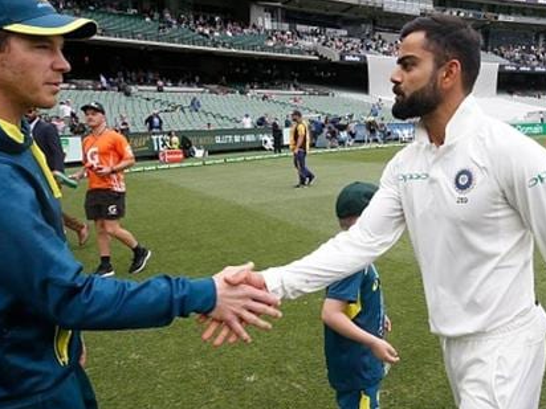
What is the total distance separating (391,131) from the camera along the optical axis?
120 feet

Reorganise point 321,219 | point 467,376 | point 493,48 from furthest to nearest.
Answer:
point 493,48
point 321,219
point 467,376

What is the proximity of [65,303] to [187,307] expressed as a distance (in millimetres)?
350

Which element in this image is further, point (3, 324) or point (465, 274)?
point (465, 274)

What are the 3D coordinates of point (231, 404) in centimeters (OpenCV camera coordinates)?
(-29, 140, 405)

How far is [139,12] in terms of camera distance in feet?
144

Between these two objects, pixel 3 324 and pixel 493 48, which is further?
pixel 493 48

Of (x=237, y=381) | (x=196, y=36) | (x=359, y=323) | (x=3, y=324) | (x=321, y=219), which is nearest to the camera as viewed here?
(x=3, y=324)

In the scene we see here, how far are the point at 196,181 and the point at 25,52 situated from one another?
597 inches

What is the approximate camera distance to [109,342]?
17.0ft

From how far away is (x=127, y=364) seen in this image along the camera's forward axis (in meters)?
4.72

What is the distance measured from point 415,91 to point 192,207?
33.6ft

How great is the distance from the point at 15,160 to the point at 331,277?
149cm

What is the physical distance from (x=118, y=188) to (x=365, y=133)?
93.8 ft

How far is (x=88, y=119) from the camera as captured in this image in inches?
292

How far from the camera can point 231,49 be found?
4418 cm

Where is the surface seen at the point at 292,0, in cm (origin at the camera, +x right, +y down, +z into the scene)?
(175, -1873, 5357)

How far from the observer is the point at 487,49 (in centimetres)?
6657

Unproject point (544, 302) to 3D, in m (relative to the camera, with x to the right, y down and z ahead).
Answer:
(2.84, 1.03, 6.15)

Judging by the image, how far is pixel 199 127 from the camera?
31485mm

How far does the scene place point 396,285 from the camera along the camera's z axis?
6.74 meters

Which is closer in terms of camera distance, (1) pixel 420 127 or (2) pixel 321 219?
(1) pixel 420 127

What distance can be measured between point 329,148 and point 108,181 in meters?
23.7
